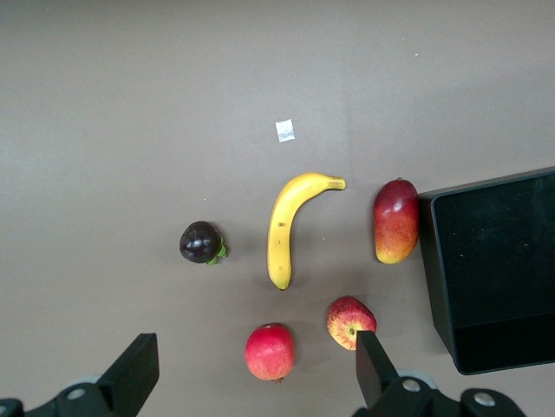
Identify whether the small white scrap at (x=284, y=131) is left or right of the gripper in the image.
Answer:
right
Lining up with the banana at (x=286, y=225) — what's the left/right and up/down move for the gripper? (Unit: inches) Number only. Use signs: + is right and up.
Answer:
+0.7, +0.6
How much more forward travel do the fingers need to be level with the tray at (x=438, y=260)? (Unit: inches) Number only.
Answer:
10.0
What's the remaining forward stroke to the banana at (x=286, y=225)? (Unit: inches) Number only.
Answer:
12.9
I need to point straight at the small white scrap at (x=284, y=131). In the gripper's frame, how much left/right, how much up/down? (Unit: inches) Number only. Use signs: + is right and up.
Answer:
+0.7, +6.0
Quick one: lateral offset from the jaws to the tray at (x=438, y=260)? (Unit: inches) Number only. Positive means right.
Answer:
+8.2
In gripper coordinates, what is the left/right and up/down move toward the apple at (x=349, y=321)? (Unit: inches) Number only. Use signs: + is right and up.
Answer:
+4.2, -4.6
